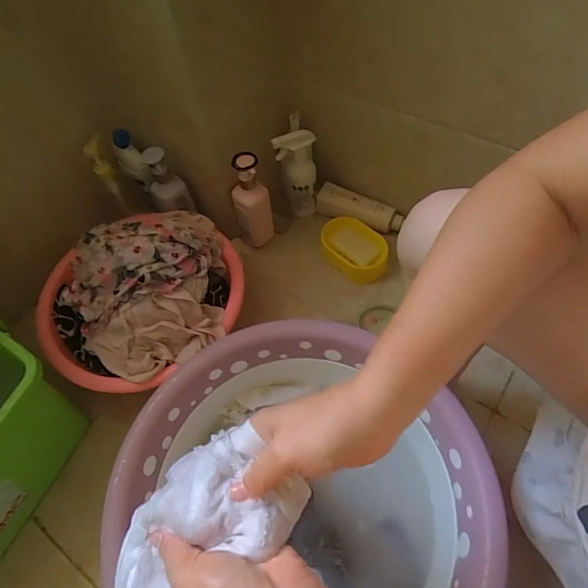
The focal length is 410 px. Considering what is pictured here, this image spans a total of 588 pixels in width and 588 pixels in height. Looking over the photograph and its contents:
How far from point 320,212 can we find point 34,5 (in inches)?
26.04

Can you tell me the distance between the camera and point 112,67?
756 millimetres

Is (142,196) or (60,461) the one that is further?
(142,196)

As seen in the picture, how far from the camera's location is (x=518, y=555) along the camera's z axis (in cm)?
59.3

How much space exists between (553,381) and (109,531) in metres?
0.564

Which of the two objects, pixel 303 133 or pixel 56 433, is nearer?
pixel 56 433

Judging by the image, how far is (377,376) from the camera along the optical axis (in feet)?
0.843

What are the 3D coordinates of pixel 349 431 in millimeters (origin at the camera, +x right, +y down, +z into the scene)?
(33, 81, 242)

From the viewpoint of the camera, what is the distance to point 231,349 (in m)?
0.651

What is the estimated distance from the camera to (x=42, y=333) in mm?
767

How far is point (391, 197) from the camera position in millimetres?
924

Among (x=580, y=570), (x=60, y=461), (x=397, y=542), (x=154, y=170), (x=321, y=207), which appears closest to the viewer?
(x=580, y=570)

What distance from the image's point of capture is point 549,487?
1.741 ft

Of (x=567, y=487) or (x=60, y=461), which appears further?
(x=60, y=461)

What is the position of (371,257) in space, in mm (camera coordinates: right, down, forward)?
(171, -80, 905)

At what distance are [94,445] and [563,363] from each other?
0.793 m

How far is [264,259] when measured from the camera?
40.34 inches

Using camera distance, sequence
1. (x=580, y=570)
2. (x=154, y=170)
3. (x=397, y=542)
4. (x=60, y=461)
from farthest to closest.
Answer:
(x=154, y=170)
(x=60, y=461)
(x=397, y=542)
(x=580, y=570)

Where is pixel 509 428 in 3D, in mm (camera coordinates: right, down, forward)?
(383, 239, 727)

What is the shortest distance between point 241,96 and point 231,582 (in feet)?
2.846

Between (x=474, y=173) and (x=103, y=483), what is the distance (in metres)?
0.924

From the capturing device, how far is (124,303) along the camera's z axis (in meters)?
0.682

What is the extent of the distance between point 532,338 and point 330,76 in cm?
66.0
